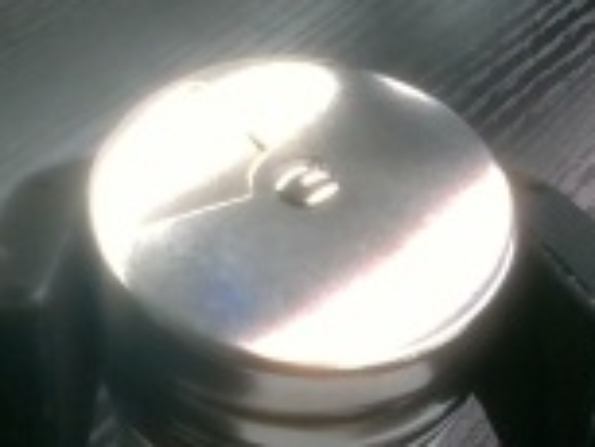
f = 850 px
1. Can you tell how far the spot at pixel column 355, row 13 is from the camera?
9 in
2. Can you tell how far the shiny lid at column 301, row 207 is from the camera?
3 in
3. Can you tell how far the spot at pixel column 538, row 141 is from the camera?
8 in
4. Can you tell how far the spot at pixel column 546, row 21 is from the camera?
9 in
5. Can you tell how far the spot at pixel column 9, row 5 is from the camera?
9 in
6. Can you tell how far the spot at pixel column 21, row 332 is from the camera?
3 in
